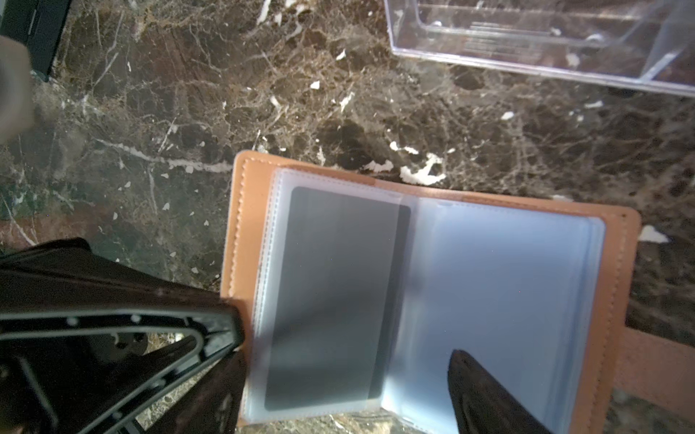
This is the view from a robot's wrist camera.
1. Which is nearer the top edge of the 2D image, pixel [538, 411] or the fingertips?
The fingertips.
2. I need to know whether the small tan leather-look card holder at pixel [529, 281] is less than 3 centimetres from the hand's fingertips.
Nope.
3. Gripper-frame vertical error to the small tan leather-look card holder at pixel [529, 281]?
2.6 centimetres up.
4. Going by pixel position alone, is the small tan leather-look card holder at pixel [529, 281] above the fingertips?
Yep.
